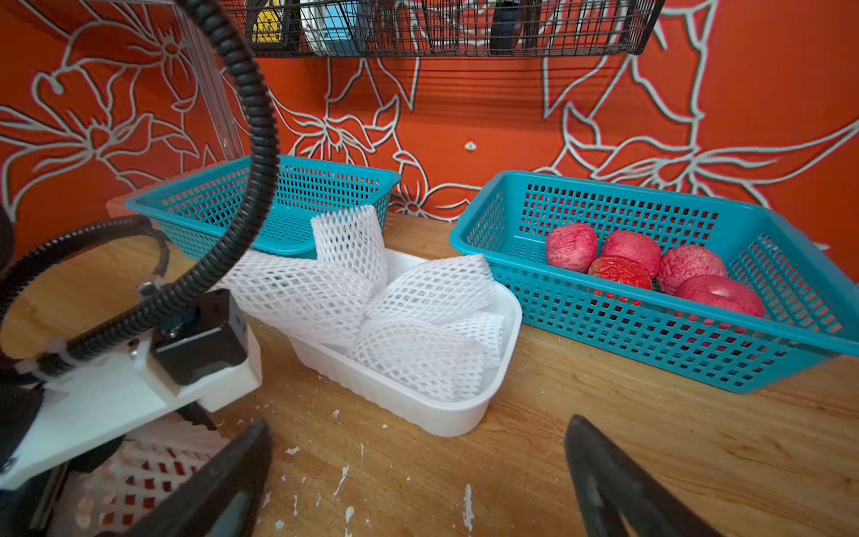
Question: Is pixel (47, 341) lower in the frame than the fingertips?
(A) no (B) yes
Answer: (A)

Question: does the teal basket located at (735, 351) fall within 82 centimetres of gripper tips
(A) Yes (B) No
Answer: (A)

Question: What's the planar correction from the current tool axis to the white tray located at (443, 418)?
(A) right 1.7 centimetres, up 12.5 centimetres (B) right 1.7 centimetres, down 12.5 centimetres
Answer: (B)

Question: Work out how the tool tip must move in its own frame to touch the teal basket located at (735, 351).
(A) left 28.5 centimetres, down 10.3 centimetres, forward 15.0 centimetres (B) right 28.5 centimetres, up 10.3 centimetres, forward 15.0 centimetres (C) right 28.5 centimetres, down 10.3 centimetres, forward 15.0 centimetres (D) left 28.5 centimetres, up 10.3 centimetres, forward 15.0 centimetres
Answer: (C)

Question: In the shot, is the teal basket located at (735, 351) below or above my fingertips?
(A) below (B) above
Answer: (B)

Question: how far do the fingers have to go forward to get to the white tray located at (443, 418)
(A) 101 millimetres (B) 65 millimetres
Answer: (A)

